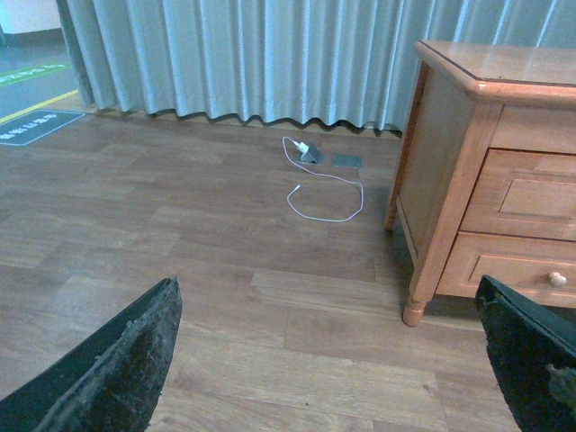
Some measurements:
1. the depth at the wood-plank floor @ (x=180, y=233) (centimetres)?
Approximately 102.8 centimetres.
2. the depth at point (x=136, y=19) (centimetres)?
Approximately 158.0 centimetres.
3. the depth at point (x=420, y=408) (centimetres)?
Approximately 62.2 centimetres.
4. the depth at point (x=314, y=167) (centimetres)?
Approximately 141.8 centimetres.
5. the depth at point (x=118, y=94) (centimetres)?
Approximately 177.9 centimetres.
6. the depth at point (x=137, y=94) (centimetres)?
Approximately 180.4 centimetres.
